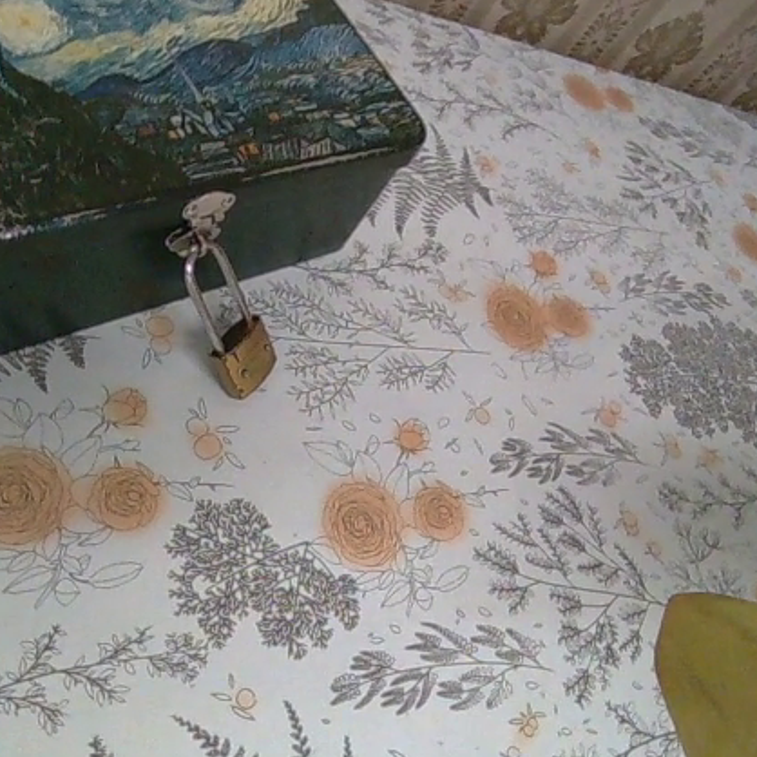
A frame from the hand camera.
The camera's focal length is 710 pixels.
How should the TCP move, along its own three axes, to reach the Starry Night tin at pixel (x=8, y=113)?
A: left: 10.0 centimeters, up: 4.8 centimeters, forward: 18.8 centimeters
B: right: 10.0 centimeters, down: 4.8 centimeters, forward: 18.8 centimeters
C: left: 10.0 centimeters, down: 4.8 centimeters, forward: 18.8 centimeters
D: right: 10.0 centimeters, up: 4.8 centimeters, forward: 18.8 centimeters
A
